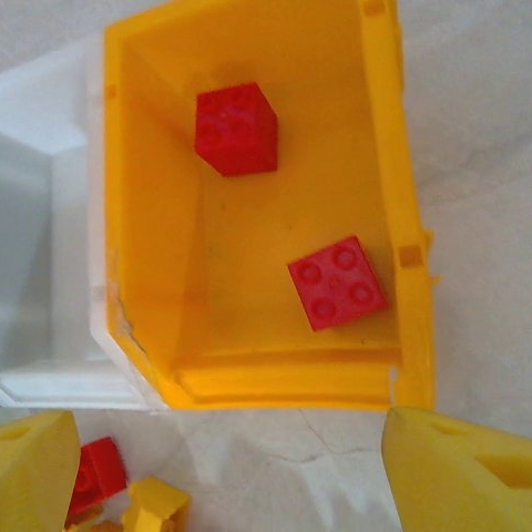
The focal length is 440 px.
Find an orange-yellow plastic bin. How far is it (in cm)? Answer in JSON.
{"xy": [208, 320], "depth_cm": 24.3}
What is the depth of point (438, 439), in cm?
7.3
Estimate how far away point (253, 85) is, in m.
0.21
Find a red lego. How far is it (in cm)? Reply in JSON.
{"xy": [100, 481], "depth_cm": 24.1}
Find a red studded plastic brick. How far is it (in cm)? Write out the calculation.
Position in the image: (339, 288)
Edges: (300, 299), (372, 270)
Size in the image = sqrt((372 - 300)**2 + (299 - 270)**2) = 78 px
True size ~ 3.2 cm
Distance = focal length * true size / size in the image = 440 * 3.2 / 78 = 18.1 cm
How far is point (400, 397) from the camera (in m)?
0.16
